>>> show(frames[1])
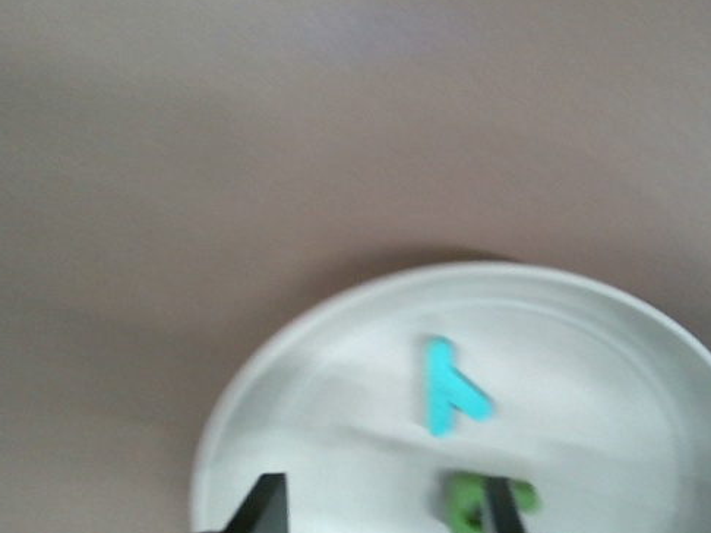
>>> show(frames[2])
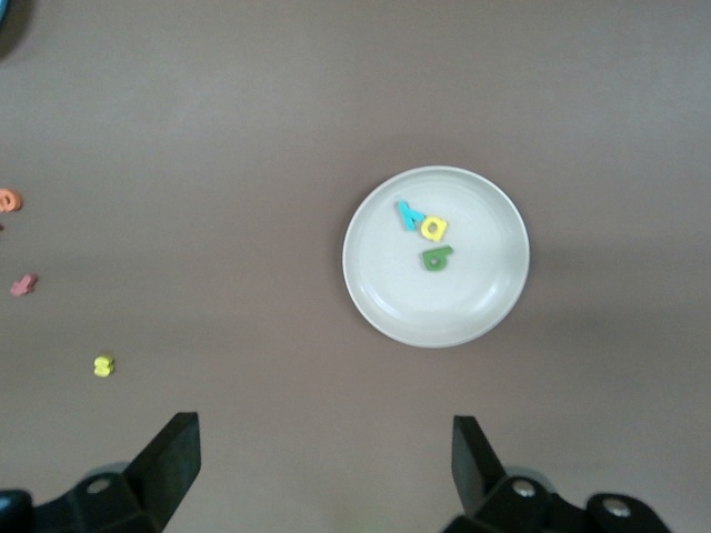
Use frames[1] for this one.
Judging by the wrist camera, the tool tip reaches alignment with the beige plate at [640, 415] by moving up.
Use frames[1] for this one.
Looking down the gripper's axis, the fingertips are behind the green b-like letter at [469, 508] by 4.5cm.
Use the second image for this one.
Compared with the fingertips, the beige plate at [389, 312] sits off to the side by 4.9cm to the right.
